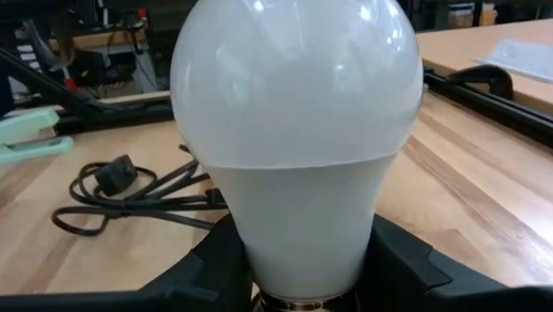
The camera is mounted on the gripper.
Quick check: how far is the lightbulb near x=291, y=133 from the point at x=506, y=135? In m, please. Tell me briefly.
Best guess: 0.37 meters.
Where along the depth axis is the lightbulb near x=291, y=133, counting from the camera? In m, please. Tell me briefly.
That's 0.06 meters.
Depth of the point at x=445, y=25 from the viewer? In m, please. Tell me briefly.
Around 3.17 meters.
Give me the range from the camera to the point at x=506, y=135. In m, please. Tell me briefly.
Close to 0.35 meters.
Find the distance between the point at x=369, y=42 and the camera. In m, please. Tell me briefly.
The camera is 0.06 meters from the point at x=369, y=42.
